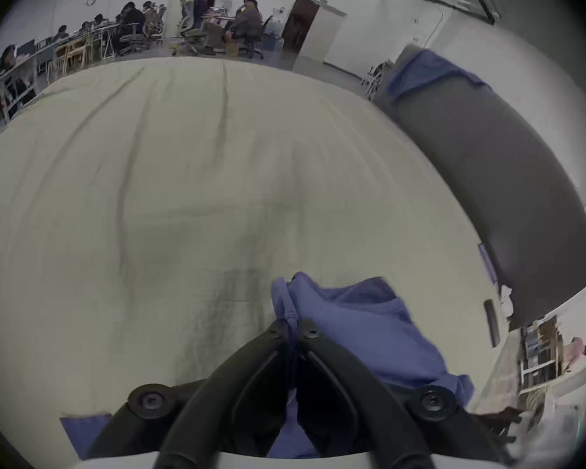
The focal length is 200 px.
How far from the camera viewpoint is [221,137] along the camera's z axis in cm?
33.3

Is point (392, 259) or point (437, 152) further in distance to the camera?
point (437, 152)

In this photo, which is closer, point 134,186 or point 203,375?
point 203,375

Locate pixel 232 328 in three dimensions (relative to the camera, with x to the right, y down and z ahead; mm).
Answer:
(-64, 99, 189)

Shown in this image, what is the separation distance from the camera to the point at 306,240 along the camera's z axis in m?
0.282

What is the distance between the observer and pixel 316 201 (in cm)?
33.1

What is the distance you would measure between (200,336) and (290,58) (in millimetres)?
5947

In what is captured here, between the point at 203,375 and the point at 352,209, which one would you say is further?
the point at 352,209

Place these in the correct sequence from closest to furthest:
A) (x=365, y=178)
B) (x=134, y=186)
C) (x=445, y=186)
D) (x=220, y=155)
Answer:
(x=134, y=186) → (x=220, y=155) → (x=365, y=178) → (x=445, y=186)

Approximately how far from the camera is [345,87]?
12.273 feet

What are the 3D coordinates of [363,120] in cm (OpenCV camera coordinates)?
(29.0, -46.7, 70.0)

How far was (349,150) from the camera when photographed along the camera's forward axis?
1.581 feet

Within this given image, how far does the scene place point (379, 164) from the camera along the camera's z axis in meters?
0.510

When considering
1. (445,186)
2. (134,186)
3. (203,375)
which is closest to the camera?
(203,375)

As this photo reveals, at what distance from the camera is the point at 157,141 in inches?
10.87

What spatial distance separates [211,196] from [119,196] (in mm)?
140

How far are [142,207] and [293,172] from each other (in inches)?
10.00

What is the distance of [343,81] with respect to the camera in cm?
424.3

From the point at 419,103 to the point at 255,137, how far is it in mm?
953

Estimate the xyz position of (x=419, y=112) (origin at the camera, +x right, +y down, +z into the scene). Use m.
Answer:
(0.653, -0.625, 0.757)

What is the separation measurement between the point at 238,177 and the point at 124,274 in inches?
8.37

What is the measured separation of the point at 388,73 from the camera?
85.2 centimetres

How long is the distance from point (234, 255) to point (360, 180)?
13.03 inches
